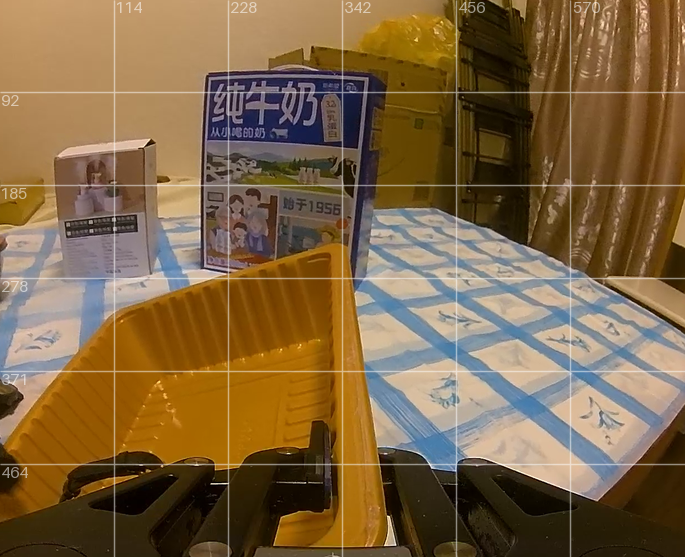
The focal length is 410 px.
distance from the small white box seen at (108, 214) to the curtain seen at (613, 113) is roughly 173.9 centimetres
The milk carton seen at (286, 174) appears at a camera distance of 51.6 centimetres.
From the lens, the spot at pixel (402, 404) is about 33.4 centimetres away.
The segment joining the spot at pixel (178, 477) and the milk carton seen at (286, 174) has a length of 47.5 centimetres.
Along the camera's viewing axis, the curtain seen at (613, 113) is 133.6 centimetres out.
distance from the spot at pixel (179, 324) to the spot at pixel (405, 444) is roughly 19.2 centimetres
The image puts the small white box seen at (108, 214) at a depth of 50.2 centimetres.
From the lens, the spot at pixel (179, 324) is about 30.0 centimetres away.
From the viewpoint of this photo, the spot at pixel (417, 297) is 55.6 centimetres away.
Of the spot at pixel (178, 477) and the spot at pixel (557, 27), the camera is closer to the spot at pixel (178, 477).
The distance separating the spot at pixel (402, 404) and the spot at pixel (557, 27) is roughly 195.7 centimetres.
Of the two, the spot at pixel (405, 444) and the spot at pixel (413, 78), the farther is the spot at pixel (413, 78).
